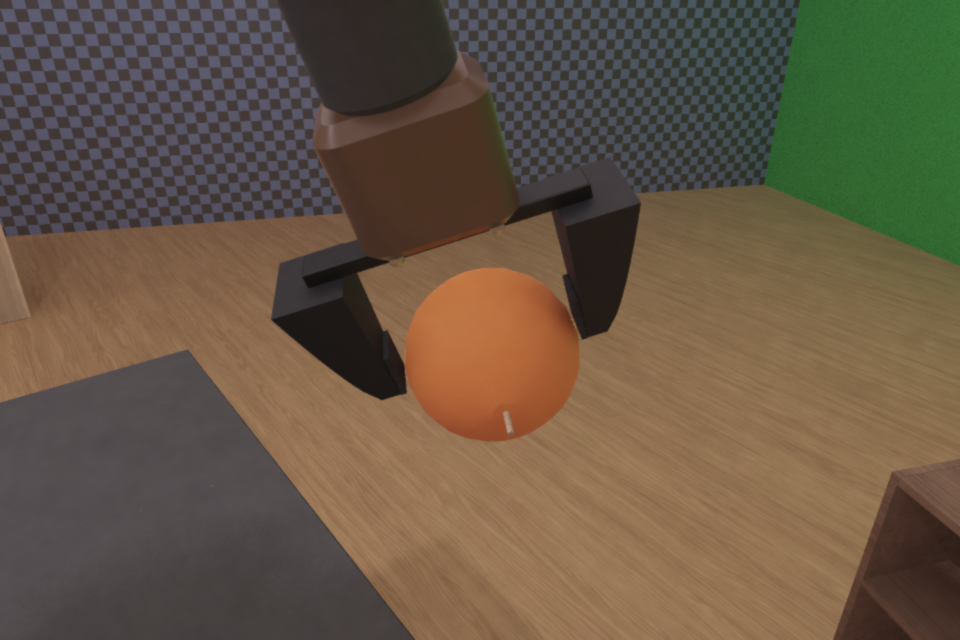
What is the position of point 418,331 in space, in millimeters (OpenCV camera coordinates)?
(-24, 4, 255)

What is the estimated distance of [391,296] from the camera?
2616 mm

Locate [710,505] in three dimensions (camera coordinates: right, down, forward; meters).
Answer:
(0.540, 0.435, 1.563)

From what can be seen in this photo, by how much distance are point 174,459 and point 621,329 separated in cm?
194.9

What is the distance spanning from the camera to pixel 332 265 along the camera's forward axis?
0.22m

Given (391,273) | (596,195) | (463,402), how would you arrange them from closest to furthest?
1. (596,195)
2. (463,402)
3. (391,273)

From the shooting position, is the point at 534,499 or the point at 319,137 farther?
the point at 534,499

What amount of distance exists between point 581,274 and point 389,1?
0.11 metres

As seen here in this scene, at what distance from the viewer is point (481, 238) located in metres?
3.23

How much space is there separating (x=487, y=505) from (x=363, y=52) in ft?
4.85

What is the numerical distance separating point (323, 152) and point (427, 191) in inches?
1.24

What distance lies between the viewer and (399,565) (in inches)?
54.96

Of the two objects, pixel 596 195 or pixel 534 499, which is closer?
pixel 596 195

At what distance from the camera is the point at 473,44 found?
3369 mm

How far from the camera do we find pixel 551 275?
2816 mm

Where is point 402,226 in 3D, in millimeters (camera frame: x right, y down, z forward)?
(-24, -29, 203)

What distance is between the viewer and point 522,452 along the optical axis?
1738 millimetres

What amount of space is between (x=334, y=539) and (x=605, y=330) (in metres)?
0.33

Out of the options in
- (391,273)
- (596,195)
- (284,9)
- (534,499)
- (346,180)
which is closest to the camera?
(284,9)

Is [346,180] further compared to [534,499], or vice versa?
[534,499]

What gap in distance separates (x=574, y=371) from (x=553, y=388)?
0.55 inches

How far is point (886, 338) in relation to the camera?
231.8 centimetres

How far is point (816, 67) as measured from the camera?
11.892 ft
